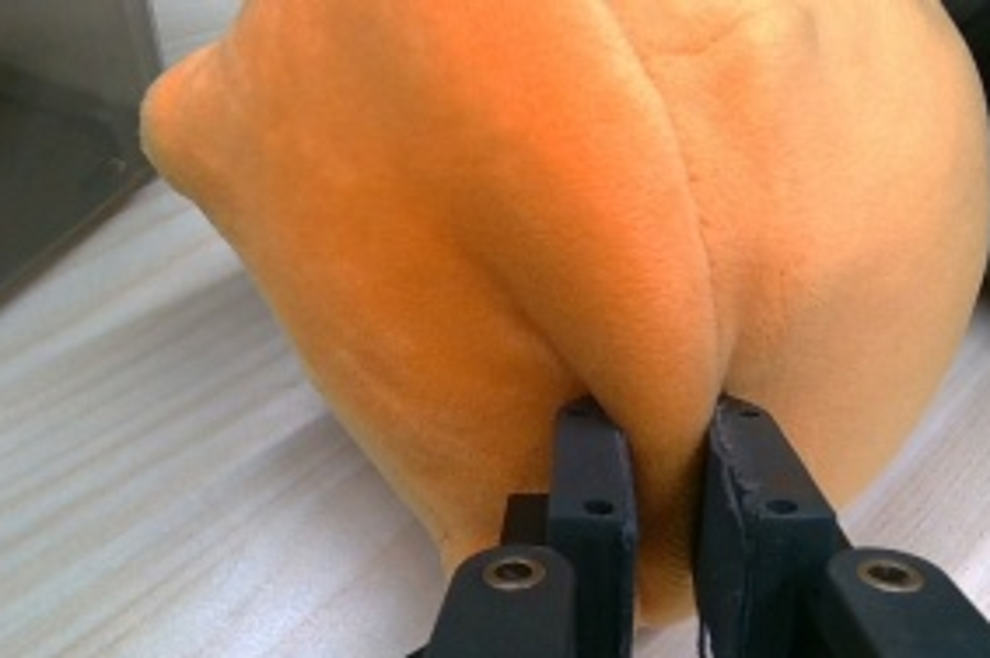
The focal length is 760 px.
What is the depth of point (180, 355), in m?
0.171
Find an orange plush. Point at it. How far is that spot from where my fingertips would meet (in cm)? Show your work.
Where the fingertips would meet: at (660, 463), depth ≈ 11.2 cm
Orange plush: at (550, 211), depth ≈ 8.2 cm
Forward = object depth - fingertip depth = 8.2 - 11.2 = -3.0 cm
Right of the fingertips ≈ -1.5 cm
Down from the fingertips ≈ -2.9 cm
Total distance = √(forward² + right² + down²) = √((-3.0)² + (-1.5)² + (-2.9)²) = 4.4 cm
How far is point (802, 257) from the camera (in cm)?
9.5
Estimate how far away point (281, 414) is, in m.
0.166
